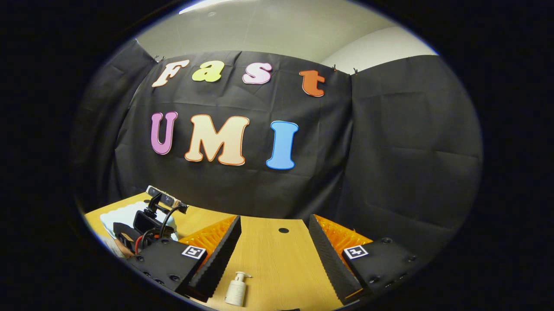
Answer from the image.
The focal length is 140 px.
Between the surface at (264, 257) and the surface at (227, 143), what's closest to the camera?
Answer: The surface at (264, 257).
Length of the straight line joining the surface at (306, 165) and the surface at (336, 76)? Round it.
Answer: Roughly 98 cm.
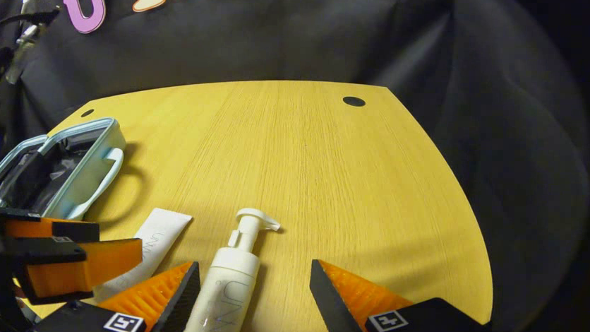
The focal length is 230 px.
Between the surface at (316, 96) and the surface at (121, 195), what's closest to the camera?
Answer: The surface at (121, 195).
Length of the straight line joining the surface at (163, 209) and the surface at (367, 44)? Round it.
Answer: Roughly 72 cm.
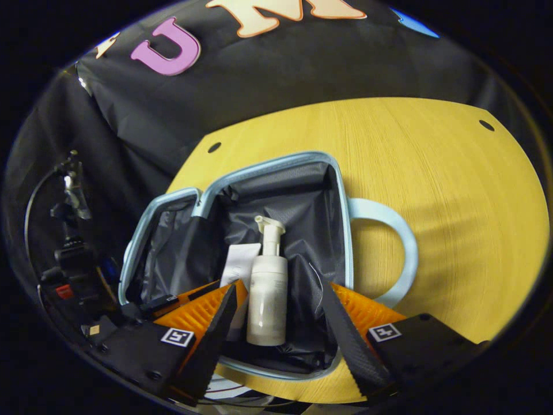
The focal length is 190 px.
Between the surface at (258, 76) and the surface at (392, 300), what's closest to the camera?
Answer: The surface at (392, 300).
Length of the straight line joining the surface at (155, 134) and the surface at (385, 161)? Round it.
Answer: Roughly 89 cm.
